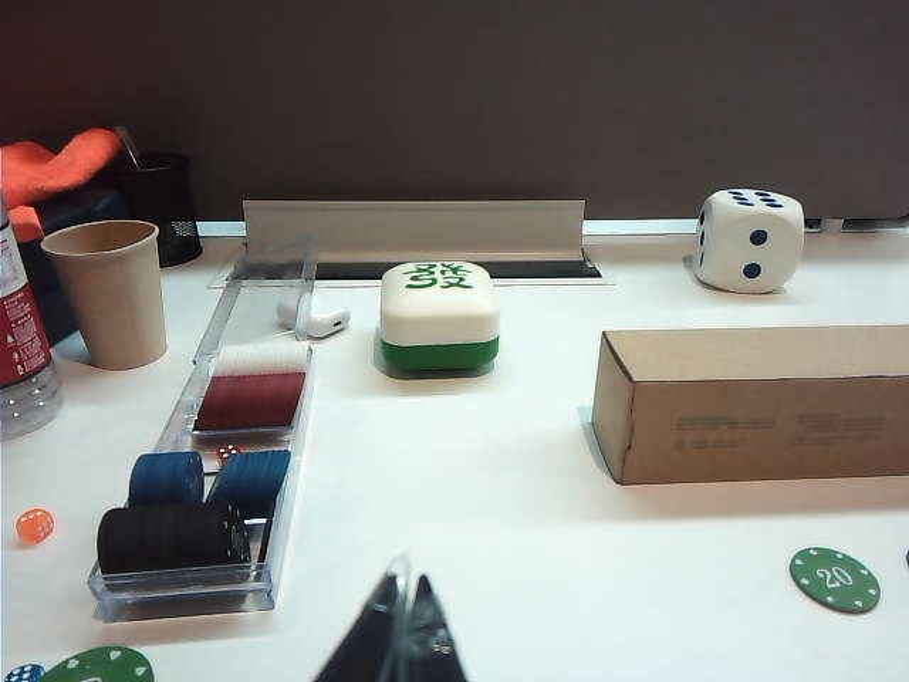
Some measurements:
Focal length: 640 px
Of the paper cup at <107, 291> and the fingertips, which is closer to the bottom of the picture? the fingertips
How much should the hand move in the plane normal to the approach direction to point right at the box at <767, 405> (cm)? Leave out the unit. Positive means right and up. [16.9, -12.0]
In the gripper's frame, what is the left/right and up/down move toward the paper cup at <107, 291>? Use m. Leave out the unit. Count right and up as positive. [-0.243, -0.107]
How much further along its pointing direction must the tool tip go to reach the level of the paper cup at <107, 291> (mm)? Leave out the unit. 342
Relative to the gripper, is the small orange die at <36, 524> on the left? yep
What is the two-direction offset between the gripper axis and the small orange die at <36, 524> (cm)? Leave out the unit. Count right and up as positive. [-20.6, -15.6]
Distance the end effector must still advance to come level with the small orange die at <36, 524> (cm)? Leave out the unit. 17.1
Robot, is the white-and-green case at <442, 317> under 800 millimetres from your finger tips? yep
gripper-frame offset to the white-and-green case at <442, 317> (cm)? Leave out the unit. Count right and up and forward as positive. [-1.1, -12.1, 33.3]
